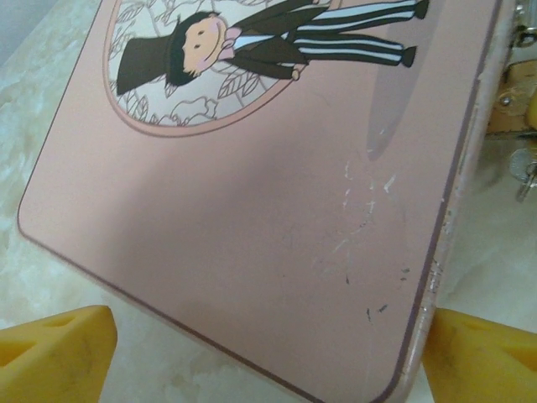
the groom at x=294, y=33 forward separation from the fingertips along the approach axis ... 51 millimetres
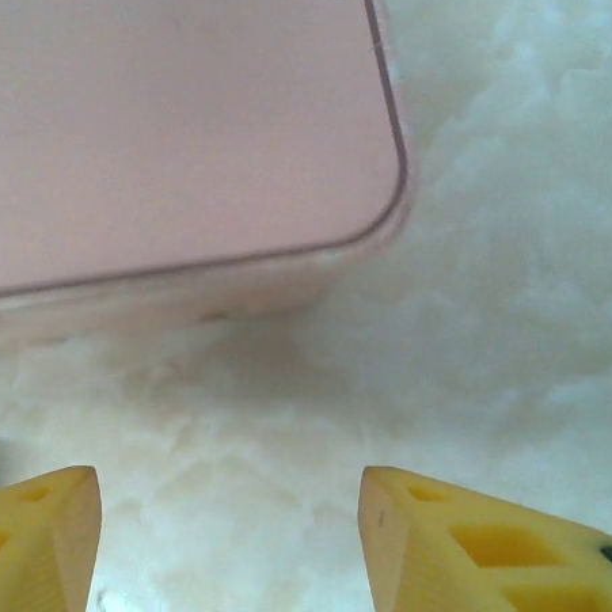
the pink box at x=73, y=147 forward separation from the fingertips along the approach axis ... 23 millimetres
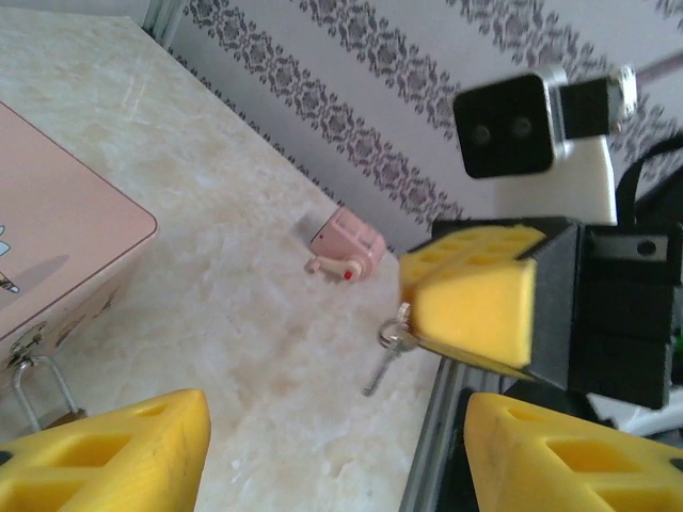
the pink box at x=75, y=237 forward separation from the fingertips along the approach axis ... 173 millimetres
